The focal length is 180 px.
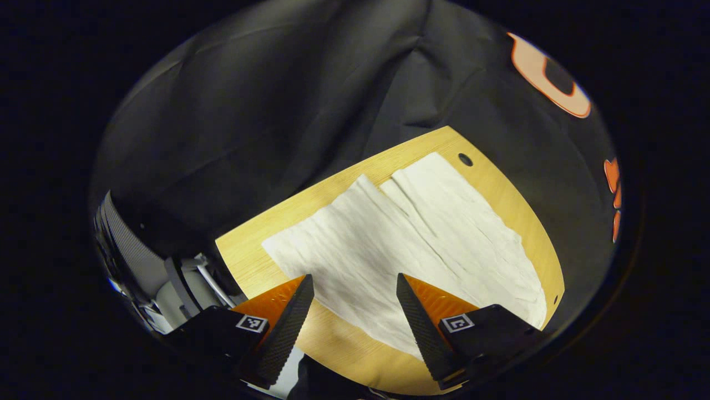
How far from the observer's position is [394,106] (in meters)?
0.55

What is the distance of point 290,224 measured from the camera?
27.9 centimetres

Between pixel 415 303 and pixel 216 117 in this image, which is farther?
pixel 216 117

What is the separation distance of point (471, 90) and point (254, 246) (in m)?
0.72

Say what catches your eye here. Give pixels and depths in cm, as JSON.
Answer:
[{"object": "light wooden table", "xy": [255, 258], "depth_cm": 23.7}]

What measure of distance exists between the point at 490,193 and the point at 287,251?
1.838ft

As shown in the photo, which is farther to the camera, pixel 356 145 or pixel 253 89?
pixel 356 145

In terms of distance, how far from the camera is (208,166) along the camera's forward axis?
1.370 ft

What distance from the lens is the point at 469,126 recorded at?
1.567 ft

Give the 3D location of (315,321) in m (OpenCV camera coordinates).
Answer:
(-0.058, 0.202, 0.205)

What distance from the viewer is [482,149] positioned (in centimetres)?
50.5

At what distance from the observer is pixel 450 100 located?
445 mm

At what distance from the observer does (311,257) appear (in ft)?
0.84

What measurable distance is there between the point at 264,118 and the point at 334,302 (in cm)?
55.7

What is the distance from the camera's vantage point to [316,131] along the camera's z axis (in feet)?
1.92

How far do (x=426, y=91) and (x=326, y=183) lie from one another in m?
0.50

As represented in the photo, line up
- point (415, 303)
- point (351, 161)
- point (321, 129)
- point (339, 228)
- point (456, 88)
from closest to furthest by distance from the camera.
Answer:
point (415, 303)
point (339, 228)
point (456, 88)
point (321, 129)
point (351, 161)

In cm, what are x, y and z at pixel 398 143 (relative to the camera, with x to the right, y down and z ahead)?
(18.1, -27.8, 67.5)
